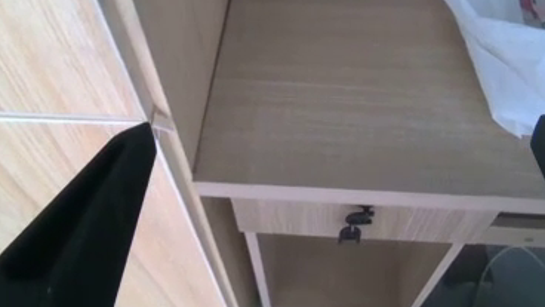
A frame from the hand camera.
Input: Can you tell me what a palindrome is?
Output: A palindrome is a word or phrase that reads the same forwards and backwards, such as 'level'.
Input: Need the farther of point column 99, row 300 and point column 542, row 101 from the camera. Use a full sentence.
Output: Ranking point column 99, row 300 and point column 542, row 101 by depth, the farther comes out as point column 542, row 101.
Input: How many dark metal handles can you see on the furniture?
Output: Just one
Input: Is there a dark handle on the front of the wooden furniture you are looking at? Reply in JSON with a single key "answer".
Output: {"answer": "yes"}
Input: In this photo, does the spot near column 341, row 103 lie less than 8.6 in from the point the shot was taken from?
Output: No
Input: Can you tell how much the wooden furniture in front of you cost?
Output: No, I can't tell its price from a photo.
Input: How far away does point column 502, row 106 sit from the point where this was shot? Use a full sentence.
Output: From where the picture was taken, point column 502, row 106 is about 18.1 in away.
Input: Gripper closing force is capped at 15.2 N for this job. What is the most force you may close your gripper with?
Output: 15.2 N
